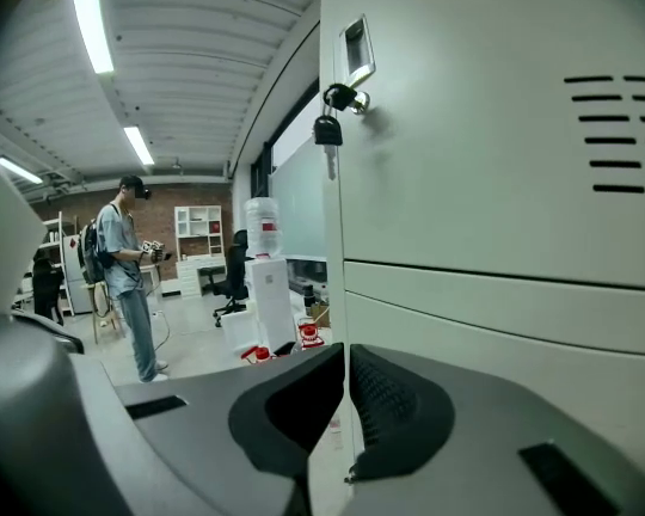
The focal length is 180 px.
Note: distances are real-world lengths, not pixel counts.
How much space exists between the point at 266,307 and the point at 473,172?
154.7 cm

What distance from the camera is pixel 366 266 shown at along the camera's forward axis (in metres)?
0.156

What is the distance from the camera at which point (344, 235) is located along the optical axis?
176mm

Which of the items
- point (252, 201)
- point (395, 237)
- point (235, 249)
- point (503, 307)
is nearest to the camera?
point (503, 307)

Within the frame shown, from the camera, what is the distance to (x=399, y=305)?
0.428ft

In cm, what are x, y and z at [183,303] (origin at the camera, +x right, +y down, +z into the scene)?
(-289.9, 95.4, 326.4)

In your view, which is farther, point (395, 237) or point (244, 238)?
point (244, 238)

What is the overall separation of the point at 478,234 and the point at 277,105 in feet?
9.099

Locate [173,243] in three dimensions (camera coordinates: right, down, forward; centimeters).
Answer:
(-359.6, -33.7, 375.5)

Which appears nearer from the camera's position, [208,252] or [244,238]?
[244,238]

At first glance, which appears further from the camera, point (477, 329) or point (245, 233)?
point (245, 233)

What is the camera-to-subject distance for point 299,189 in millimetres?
1998

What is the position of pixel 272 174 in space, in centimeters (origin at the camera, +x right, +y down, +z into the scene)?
(-83.2, -135.5, 278.4)

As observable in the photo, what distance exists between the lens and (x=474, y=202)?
78 millimetres

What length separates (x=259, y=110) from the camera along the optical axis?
200.0 cm

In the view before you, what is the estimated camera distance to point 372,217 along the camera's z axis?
0.471ft

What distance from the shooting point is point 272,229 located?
1470 mm

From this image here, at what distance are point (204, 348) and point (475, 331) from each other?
255.6cm

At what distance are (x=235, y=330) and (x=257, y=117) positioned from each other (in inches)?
108.74

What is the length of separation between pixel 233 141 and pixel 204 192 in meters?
1.573

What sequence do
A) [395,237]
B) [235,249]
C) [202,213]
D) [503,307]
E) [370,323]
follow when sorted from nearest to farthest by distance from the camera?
[503,307]
[395,237]
[370,323]
[235,249]
[202,213]

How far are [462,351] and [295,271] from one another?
240.2 centimetres

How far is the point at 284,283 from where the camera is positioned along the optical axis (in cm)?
152.3
